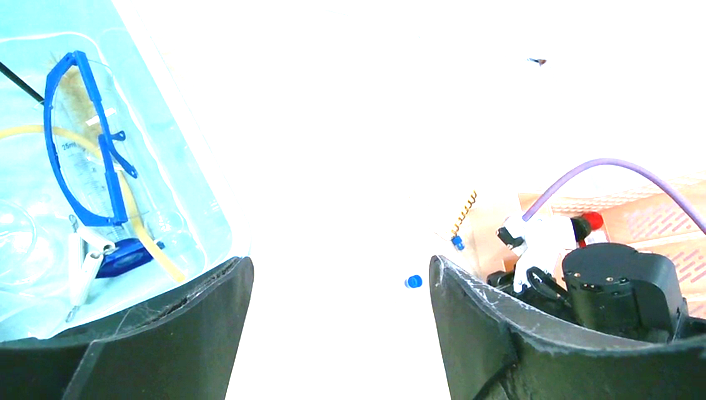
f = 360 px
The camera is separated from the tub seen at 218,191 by 238 millimetres.
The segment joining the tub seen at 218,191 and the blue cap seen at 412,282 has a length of 290 millimetres.
